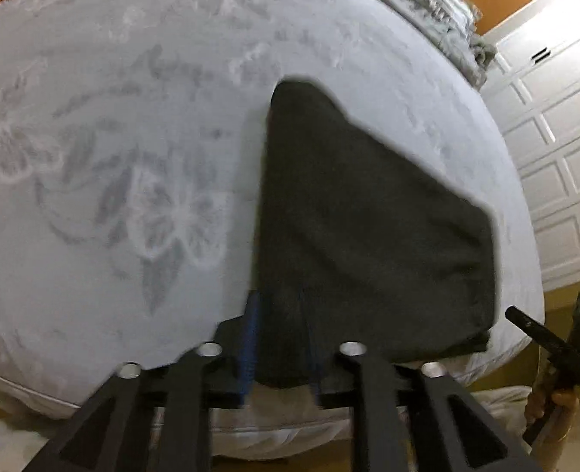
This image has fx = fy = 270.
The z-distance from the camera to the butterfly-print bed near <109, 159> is 13.8 cm.
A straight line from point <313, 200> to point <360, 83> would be 23.2 cm long.
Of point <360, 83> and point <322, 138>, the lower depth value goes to point <322, 138>.
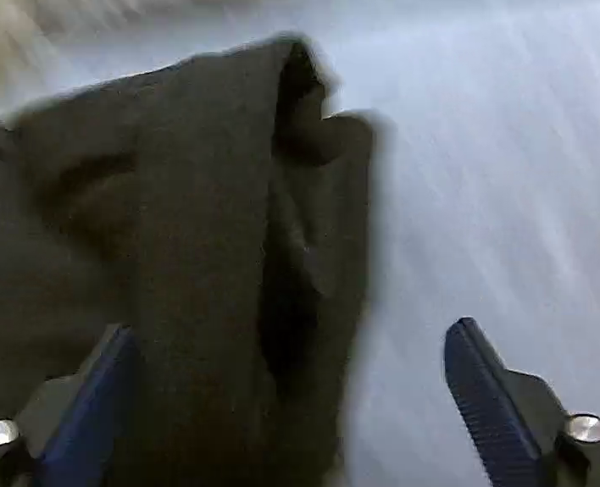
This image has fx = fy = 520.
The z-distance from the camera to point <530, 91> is 48.6 cm.
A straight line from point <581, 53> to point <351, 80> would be 28.2 cm long.
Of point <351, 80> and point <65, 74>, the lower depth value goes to point <351, 80>.
